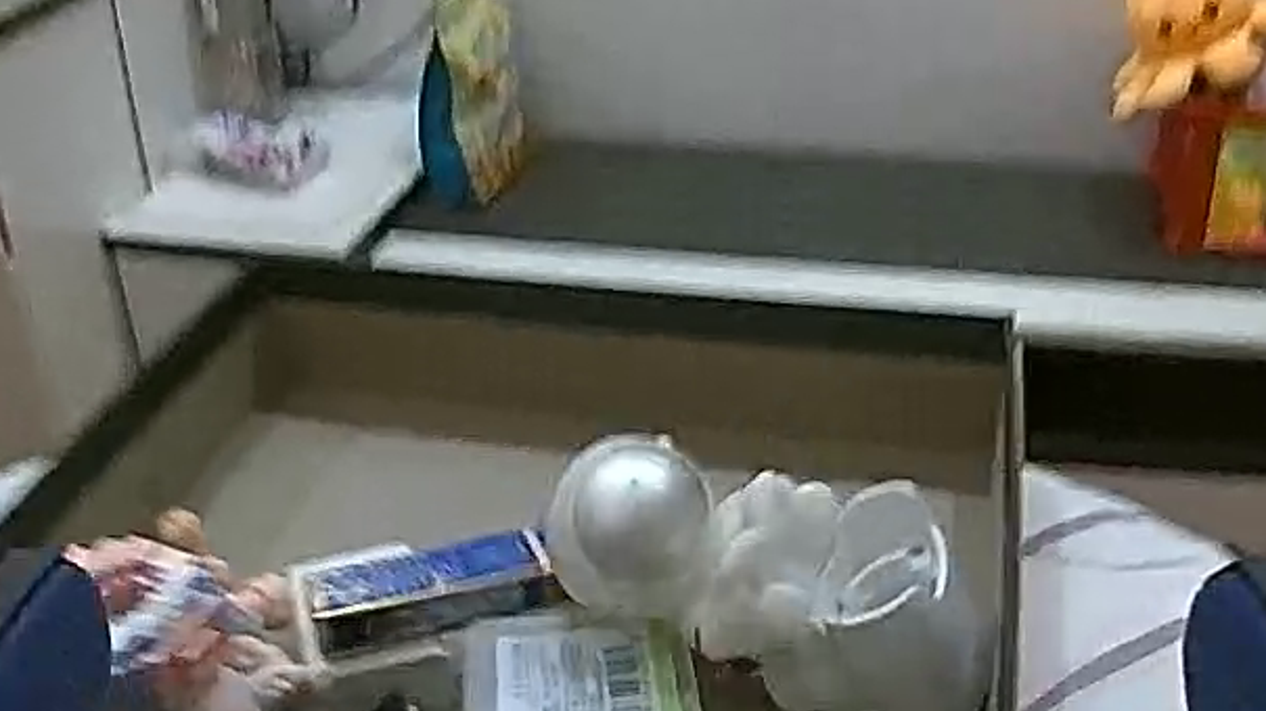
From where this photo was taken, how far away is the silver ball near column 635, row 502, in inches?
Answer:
12.1 in
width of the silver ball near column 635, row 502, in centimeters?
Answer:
3.8 cm
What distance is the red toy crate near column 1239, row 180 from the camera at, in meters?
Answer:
1.118 m
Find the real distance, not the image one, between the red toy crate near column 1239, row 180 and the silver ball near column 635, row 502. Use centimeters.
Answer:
99.2 cm
